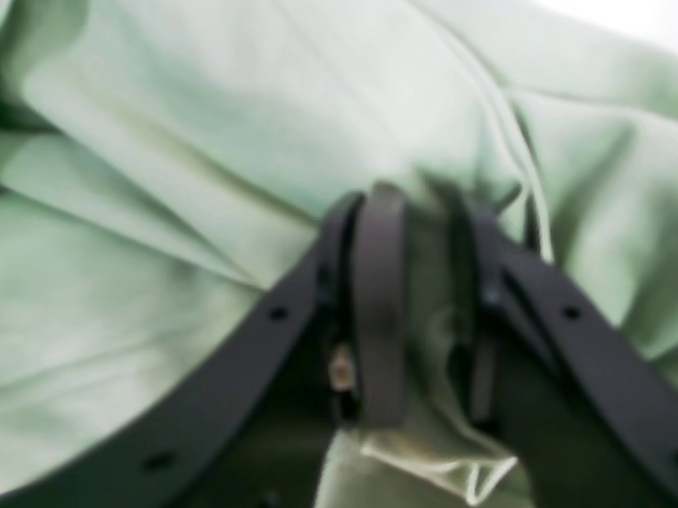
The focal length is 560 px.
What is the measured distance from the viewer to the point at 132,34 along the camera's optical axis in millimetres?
121

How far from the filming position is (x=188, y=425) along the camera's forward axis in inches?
2.50

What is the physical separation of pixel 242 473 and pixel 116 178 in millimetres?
84

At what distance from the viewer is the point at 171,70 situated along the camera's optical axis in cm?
12.0

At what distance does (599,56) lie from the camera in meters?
0.10

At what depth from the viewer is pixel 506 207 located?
102 mm

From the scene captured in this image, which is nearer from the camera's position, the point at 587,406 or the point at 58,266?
the point at 587,406

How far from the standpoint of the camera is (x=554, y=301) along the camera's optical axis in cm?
7.6

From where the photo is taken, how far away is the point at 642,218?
0.318 ft

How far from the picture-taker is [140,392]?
0.410ft

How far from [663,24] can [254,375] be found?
10.0cm

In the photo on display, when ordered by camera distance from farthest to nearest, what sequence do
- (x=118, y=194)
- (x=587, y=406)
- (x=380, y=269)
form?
1. (x=118, y=194)
2. (x=380, y=269)
3. (x=587, y=406)

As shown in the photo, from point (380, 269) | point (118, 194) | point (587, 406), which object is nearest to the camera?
point (587, 406)

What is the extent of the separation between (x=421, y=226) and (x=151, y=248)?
0.06m

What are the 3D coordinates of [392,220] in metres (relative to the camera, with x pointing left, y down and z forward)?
(-0.009, -0.006, 0.092)

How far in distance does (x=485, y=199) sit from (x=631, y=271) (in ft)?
0.10

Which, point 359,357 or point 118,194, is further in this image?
point 118,194

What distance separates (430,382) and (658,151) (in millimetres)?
61

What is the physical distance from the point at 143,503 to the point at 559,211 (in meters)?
0.08

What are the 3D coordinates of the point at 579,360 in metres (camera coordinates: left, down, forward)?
(-0.030, 0.013, 0.065)

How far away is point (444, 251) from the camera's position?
106 millimetres

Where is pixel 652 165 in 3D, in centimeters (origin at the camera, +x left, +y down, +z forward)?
(-5.8, -1.6, 9.6)

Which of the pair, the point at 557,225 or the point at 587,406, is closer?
the point at 587,406
